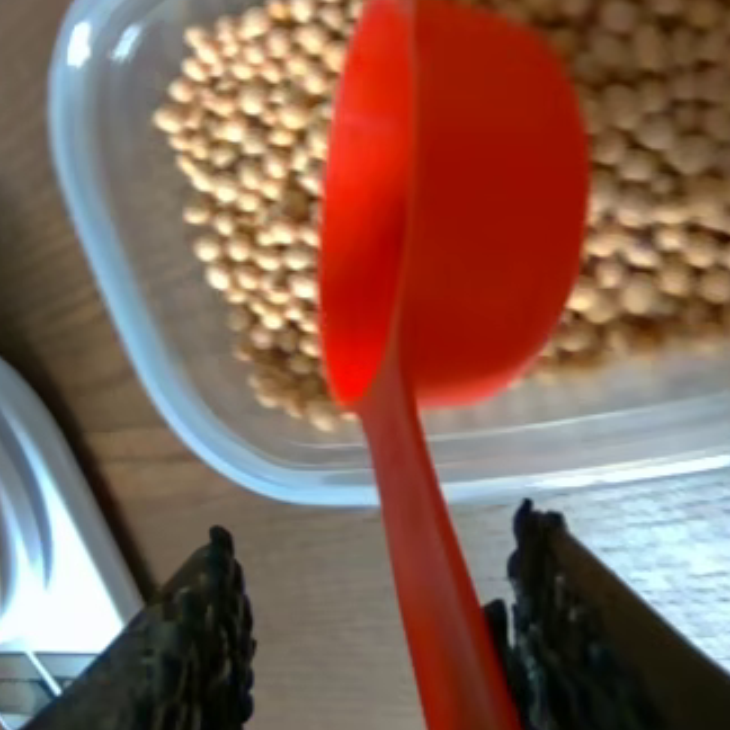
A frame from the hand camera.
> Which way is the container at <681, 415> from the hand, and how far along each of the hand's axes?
right by 0.055 meters / up by 0.007 meters / forward by 0.034 meters
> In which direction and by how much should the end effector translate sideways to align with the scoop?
right by 0.014 meters
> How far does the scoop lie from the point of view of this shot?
0.100 meters
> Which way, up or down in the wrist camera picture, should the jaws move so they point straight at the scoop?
up
